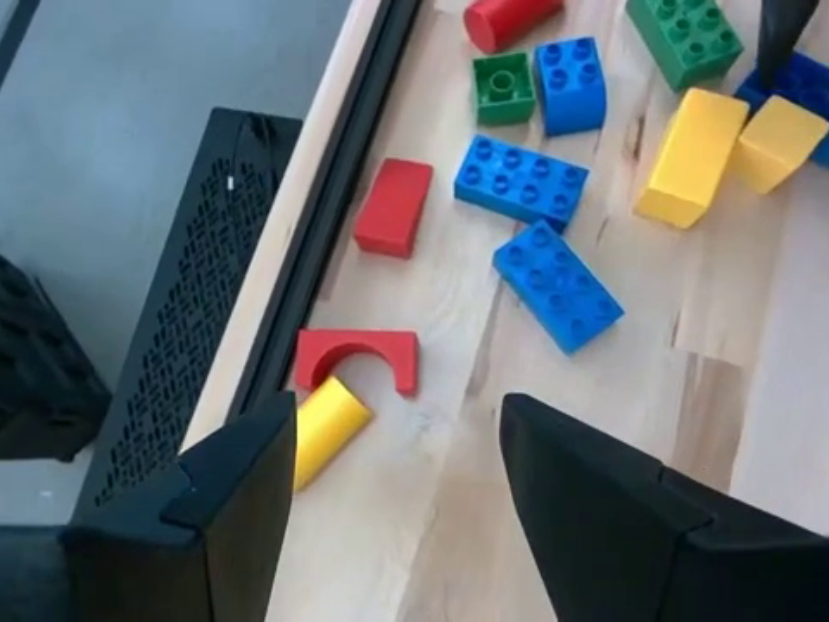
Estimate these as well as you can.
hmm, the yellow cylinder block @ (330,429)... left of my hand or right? Left, no doubt.
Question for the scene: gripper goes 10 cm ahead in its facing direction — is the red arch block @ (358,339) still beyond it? yes
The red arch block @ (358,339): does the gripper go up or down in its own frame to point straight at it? In the gripper's frame, pointing straight at the red arch block @ (358,339) requires the gripper to move down.
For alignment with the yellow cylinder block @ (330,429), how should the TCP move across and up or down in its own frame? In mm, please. It's 20 mm to the left and 93 mm down in the gripper's frame.
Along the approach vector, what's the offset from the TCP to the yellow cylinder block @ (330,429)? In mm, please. 146 mm or so.
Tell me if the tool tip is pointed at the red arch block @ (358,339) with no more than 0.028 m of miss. no
